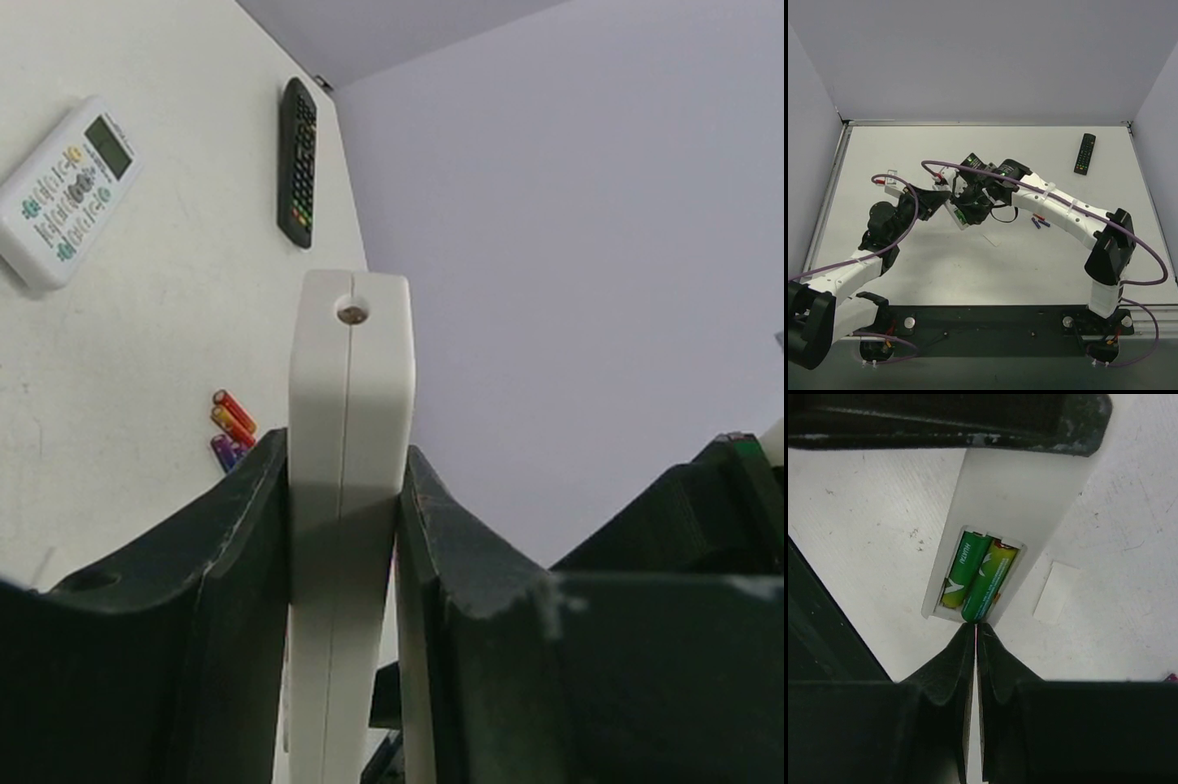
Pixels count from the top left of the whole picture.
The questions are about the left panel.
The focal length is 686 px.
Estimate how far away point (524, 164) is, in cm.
83.7
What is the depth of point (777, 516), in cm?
14.9
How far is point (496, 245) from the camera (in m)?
0.84
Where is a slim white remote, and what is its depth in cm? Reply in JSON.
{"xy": [347, 341], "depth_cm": 10.9}
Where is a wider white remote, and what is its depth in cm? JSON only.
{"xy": [64, 190], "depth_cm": 34.0}
